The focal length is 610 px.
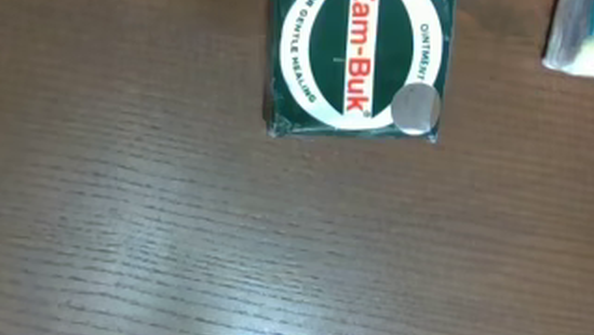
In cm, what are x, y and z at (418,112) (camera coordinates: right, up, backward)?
(4.1, 1.9, -21.4)

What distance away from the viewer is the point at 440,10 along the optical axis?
0.684 feet

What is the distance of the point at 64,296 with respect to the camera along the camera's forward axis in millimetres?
247

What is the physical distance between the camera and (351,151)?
0.24m

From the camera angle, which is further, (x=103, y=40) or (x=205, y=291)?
(x=205, y=291)

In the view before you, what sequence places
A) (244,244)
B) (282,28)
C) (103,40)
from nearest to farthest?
(282,28), (103,40), (244,244)

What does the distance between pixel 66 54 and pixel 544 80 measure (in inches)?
7.19

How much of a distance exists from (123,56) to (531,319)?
0.656 ft

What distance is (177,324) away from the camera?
253mm

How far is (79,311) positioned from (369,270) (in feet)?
0.41

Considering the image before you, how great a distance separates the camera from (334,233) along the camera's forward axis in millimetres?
249

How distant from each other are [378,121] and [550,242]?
0.10 meters

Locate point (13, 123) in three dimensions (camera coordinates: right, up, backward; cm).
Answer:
(-11.2, 1.7, -23.0)

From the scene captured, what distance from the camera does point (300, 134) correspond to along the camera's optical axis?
0.707 ft

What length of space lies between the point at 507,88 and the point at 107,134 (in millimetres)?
156

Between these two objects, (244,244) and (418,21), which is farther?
(244,244)

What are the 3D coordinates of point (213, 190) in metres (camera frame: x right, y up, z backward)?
(-0.034, -0.009, -0.241)

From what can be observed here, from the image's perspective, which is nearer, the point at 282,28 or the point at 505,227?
the point at 282,28

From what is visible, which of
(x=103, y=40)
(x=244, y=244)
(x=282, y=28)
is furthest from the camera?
(x=244, y=244)

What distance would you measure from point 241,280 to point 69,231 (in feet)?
0.24

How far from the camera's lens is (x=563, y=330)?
266 millimetres

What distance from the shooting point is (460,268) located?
256 mm

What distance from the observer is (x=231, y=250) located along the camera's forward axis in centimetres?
24.8
